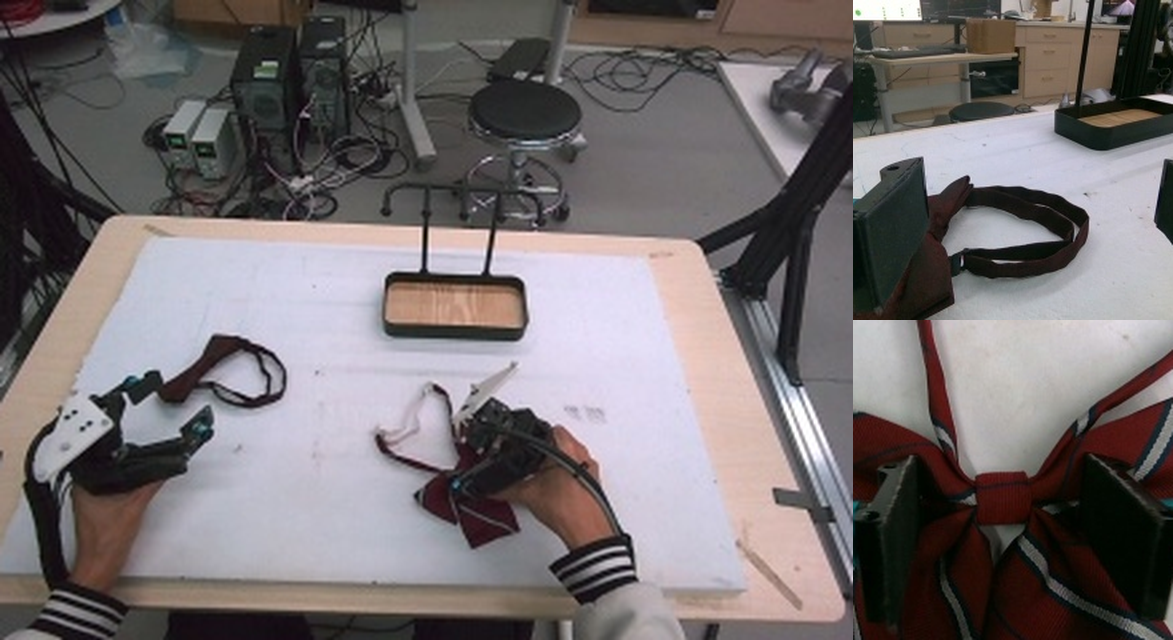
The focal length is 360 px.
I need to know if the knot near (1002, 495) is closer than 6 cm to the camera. Nope.
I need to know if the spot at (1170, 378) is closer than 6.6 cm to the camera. Nope.
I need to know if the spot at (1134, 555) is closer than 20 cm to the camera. Yep.
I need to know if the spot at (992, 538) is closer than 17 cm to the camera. Yep.
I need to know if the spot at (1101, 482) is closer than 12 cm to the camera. Yep.
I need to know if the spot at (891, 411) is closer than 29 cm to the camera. Yep.
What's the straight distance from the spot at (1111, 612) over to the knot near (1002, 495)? 3.8 cm.
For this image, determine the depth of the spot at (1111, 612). 8.9 cm.
